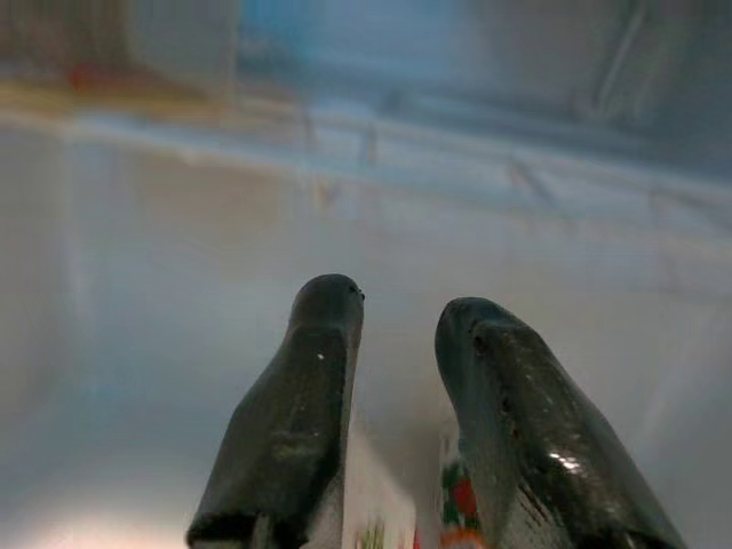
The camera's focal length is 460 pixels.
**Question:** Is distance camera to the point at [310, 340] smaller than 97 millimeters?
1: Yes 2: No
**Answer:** 1

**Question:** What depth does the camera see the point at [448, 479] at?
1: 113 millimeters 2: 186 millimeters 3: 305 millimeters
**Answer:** 2

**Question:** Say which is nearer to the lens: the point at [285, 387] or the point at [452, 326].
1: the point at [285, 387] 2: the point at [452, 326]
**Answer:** 1

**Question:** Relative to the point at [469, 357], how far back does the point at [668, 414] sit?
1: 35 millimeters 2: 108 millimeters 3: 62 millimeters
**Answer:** 2

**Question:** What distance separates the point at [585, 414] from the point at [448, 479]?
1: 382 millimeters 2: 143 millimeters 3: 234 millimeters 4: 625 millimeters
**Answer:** 2

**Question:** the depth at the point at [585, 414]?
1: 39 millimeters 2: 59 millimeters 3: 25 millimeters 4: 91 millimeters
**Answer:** 2

